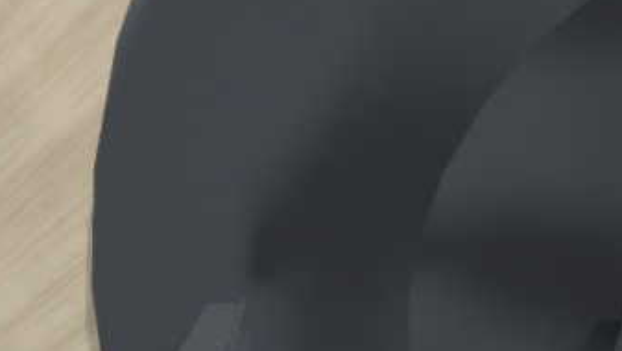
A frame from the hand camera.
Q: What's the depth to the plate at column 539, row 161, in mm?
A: approximately 103mm
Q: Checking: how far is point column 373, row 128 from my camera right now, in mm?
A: approximately 108mm
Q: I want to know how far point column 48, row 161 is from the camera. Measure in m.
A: approximately 0.148m
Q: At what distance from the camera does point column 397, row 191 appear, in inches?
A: approximately 4.4in
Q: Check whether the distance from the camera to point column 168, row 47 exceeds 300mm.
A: no
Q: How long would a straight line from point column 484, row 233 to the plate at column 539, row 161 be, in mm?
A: approximately 16mm
